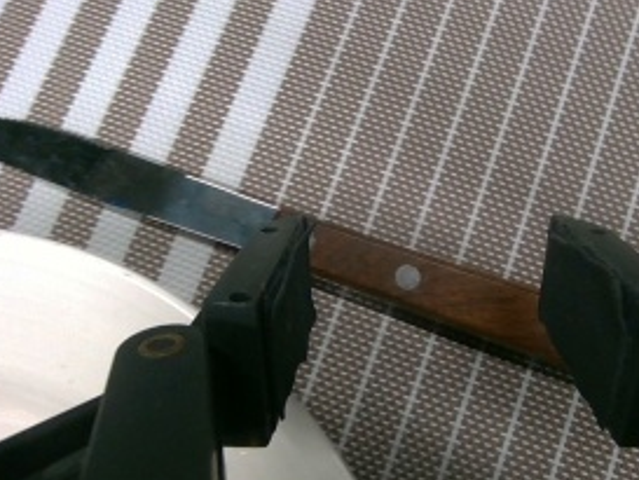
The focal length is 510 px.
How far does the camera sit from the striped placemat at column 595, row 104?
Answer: about 13.1 centimeters
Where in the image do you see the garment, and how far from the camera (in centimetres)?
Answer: garment not found
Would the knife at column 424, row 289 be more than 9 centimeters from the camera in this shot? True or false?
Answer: true
